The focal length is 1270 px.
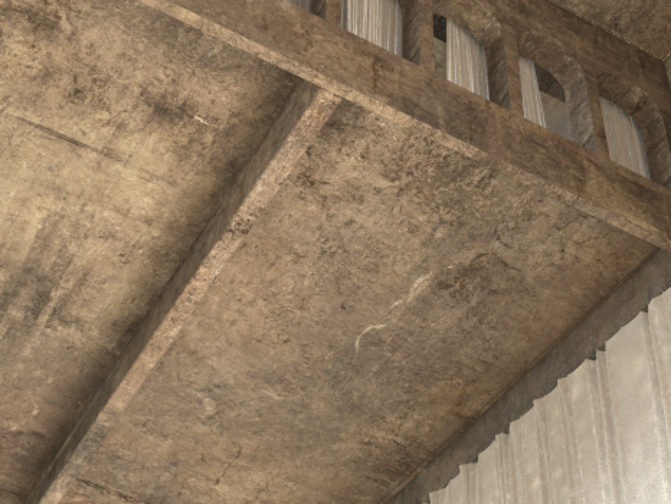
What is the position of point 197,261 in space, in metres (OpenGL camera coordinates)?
(-1.22, -0.09, -11.18)

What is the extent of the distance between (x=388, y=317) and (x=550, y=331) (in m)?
1.56

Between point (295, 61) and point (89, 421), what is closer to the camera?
point (295, 61)

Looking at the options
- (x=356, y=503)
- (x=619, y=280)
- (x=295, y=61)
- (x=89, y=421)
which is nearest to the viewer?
(x=295, y=61)

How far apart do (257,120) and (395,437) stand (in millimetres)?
4363

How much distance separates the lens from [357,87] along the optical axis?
9.74 meters

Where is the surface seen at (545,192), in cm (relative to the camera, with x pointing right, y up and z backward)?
(166, 46, -1034)

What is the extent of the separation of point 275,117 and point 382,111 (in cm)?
115

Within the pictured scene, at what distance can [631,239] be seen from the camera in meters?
11.4

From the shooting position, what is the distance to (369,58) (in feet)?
33.1

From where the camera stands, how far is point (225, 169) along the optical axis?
11.0m

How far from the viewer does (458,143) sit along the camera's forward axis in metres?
10.0

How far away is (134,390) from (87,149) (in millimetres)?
2618

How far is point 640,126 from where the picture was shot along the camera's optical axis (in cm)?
1226

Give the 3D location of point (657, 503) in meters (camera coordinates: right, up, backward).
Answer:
(2.47, -1.94, -9.77)

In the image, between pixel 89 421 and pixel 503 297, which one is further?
pixel 89 421

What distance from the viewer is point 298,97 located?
33.5ft

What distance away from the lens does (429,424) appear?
13.3m

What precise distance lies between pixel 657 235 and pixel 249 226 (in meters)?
3.35

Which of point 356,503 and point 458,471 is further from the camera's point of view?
point 356,503

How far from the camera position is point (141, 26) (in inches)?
395

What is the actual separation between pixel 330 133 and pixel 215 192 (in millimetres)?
1205

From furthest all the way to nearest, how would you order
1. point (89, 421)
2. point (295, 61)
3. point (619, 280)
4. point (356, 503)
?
1. point (356, 503)
2. point (89, 421)
3. point (619, 280)
4. point (295, 61)
